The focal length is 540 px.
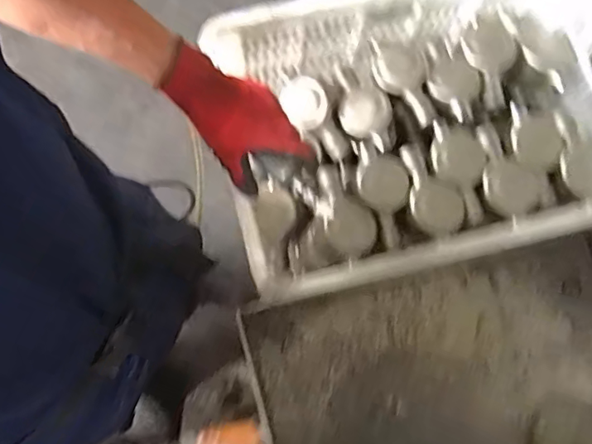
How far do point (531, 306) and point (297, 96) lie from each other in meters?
0.46

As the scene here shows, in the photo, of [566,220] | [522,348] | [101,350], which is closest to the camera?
[101,350]

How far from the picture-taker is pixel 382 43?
858 mm

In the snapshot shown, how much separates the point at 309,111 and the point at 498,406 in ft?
1.61

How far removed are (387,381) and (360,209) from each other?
9.38 inches

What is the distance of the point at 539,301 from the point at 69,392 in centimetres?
67.1

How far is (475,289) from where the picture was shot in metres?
0.78

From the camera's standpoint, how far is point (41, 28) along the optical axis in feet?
1.48

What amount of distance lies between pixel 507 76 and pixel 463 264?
0.33 metres

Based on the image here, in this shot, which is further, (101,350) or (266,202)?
(266,202)

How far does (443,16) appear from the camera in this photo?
33.77 inches

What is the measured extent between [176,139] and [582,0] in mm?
1028

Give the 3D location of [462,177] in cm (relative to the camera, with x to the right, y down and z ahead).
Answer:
(23.4, -6.2, 76.3)

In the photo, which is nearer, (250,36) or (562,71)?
(250,36)

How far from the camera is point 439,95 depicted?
0.81 m

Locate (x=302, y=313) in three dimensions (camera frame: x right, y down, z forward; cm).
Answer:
(0.9, 12.9, 76.0)

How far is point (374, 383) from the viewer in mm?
741

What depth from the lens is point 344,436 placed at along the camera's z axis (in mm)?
711

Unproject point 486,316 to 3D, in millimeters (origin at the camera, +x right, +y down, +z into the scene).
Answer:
(272, 135, 775)

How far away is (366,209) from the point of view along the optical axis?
747mm

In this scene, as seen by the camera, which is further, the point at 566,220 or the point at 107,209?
the point at 566,220

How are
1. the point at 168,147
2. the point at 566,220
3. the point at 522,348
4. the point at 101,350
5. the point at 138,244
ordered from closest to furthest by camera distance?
the point at 101,350, the point at 138,244, the point at 566,220, the point at 522,348, the point at 168,147

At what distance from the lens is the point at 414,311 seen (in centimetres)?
75.3
